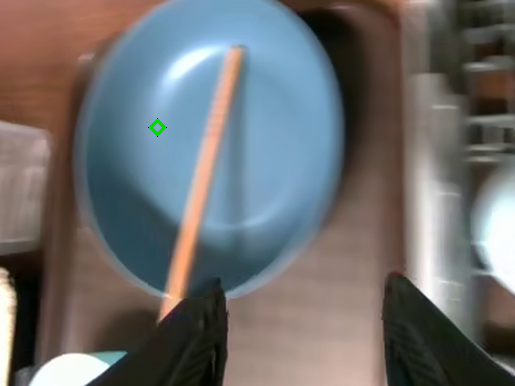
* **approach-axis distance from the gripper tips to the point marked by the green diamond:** 25.0 cm
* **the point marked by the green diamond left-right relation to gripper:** left
